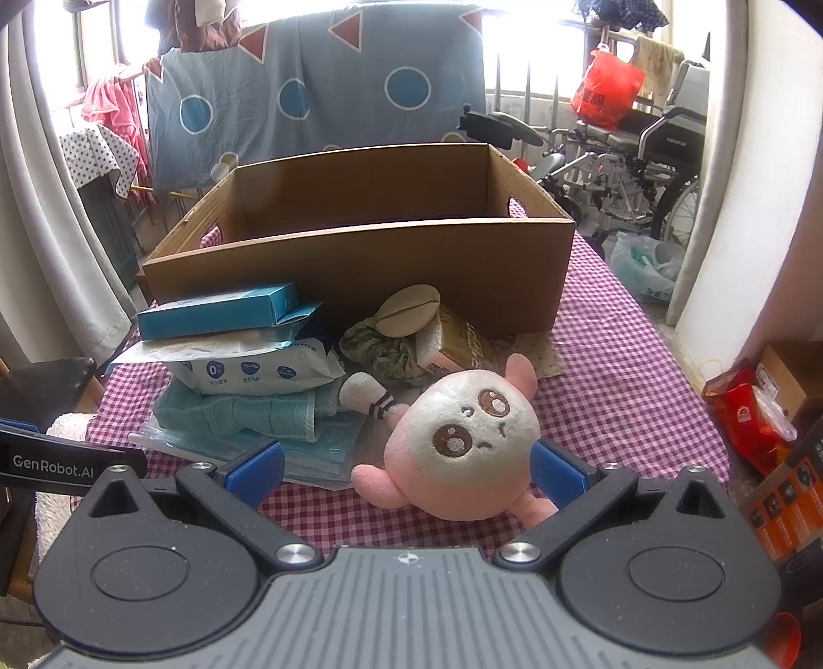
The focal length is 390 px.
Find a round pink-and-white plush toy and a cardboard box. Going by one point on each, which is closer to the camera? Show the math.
Round pink-and-white plush toy: at (455, 458), depth ≈ 19.3 cm
Cardboard box: at (361, 212), depth ≈ 53.4 cm
Depths: 19.3 < 53.4
Answer: round pink-and-white plush toy
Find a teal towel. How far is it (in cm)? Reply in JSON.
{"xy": [284, 417], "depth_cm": 23.9}
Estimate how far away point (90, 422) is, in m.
0.27
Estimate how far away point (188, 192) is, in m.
1.73
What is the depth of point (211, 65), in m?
1.28
